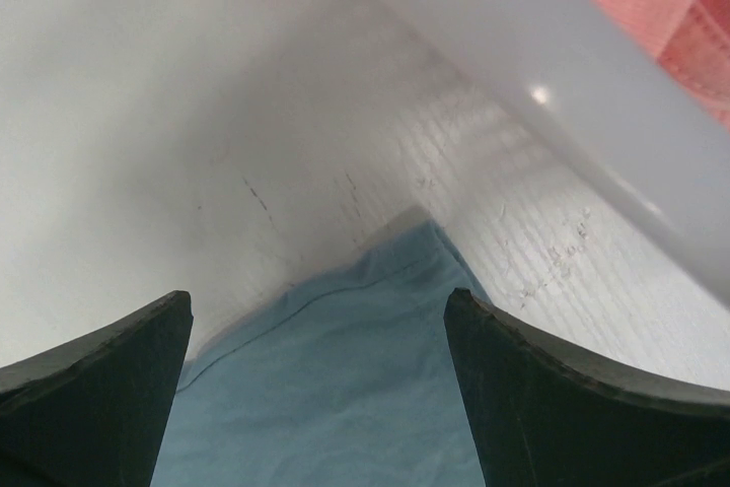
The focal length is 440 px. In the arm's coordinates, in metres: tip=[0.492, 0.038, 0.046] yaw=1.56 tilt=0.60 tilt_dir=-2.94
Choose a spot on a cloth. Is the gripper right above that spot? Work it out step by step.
Cloth: at (316, 405)
Going straight down, the gripper lands at: (324, 266)
Gap right in the image ~ -0.003 m
Gap up in the image ~ -0.068 m
Image right, in the arm's axes = (cos(yaw), sin(yaw)) = (cos(1.56), sin(1.56)) = (0.011, 1.000)
Image up, in the arm's axes = (-sin(yaw), cos(yaw)) = (-1.000, 0.011)
Move = gap right * image right + gap up * image up = -0.003 * (0.011, 1.000) + (-0.068) * (-1.000, 0.011) = (0.068, -0.004) m
Goal = tip + move = (0.492, 0.038) + (0.068, -0.004) = (0.560, 0.034) m
Distance to move = sqrt(0.068**2 + (-0.004)**2) = 0.068 m
Lined up (within 0.02 m)? 0.068 >= 0.02, so no
